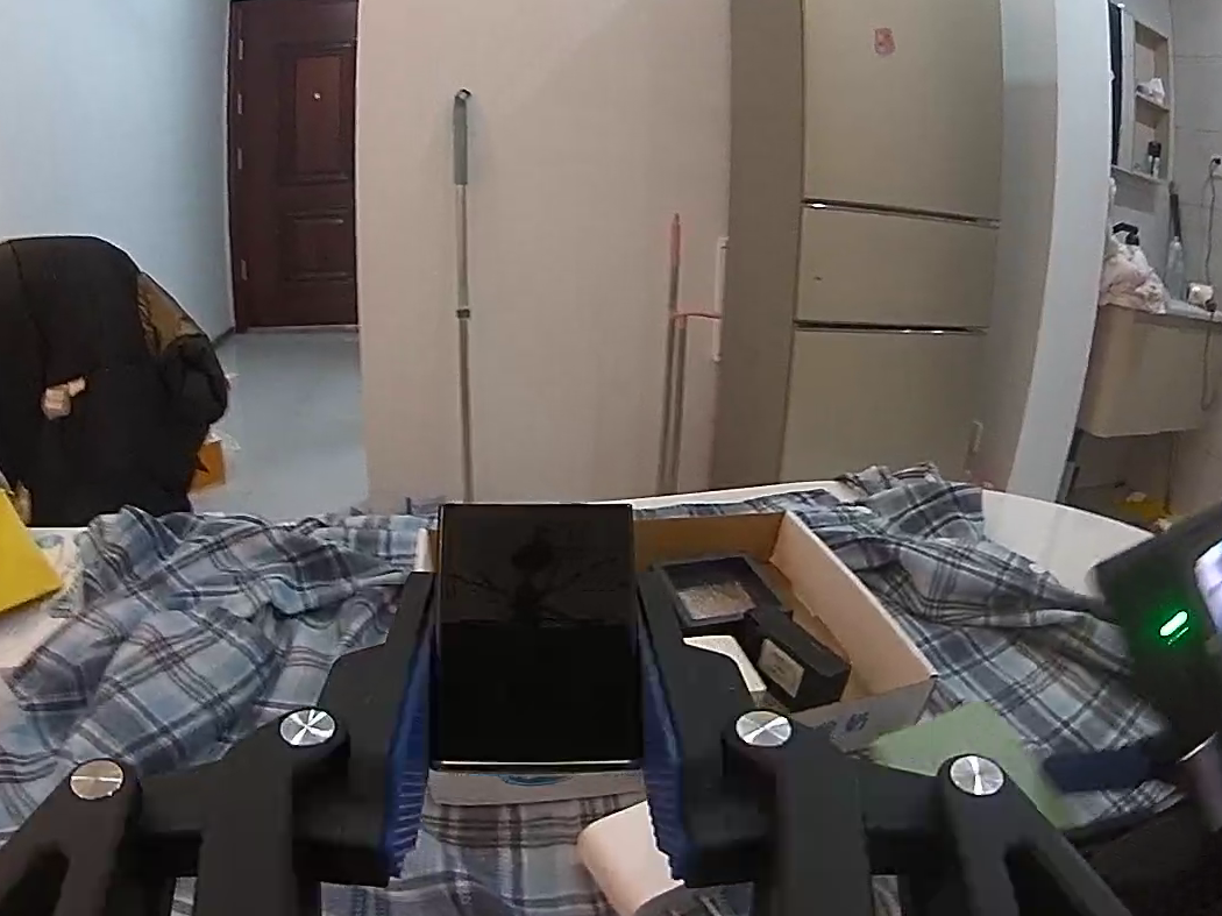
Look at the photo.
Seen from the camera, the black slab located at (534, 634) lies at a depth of 101mm.
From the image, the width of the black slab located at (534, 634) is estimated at 30mm.
